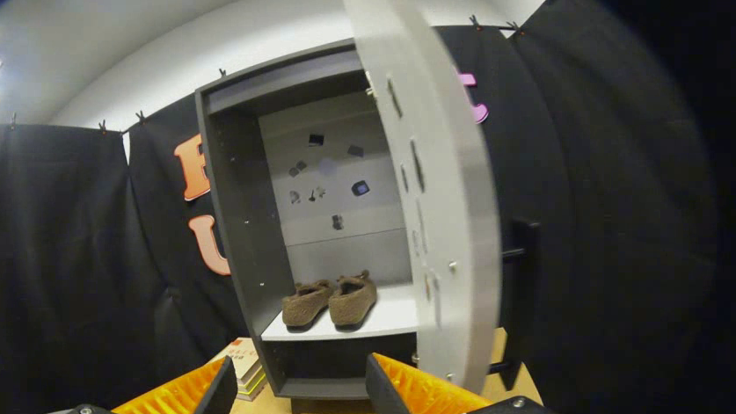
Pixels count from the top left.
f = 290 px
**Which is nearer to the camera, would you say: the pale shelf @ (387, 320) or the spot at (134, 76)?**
It looks like the pale shelf @ (387, 320) is nearer.

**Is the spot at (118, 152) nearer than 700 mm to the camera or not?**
nope

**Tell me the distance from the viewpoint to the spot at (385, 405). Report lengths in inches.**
Somewhere near 4.0 in.

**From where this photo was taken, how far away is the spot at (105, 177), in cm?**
Its depth is about 80.7 cm.

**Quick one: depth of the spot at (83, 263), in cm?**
Depth: 62.5 cm.

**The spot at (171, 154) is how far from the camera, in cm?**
Roughly 88.9 cm from the viewpoint.

